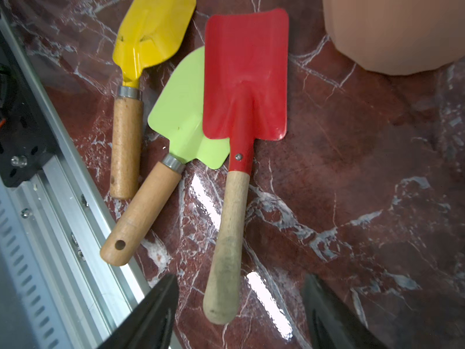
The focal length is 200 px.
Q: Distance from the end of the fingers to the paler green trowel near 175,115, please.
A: About 13.3 centimeters
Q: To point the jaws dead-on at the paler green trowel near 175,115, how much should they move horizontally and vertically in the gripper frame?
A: Left 5.7 centimeters / up 5.3 centimeters
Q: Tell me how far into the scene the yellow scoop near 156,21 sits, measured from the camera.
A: About 16.6 centimeters
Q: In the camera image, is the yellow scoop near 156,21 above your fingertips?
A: Yes
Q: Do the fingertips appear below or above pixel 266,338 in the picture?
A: Above
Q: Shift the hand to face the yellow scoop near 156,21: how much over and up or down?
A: Left 7.3 centimeters / up 12.0 centimeters
